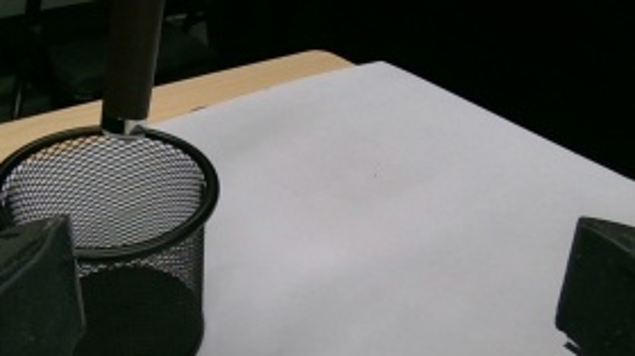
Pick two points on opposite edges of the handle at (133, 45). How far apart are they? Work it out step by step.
True size: about 1.8 cm
Opposite edges: (110, 43), (157, 48)
Apparent size = sqrt((157 - 110)^2 + (48 - 43)^2) = 47 px
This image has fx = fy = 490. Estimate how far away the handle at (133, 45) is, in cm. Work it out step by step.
Distance = focal length * true size / apparent size = 490 * 1.8 / 47 = 18.8 cm
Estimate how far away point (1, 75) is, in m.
1.722
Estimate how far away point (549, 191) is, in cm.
43.0
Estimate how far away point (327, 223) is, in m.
0.356
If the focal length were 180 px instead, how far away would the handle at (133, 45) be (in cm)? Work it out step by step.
Distance = focal length * true size / apparent size = 180 * 1.8 / 47 = 6.9 cm
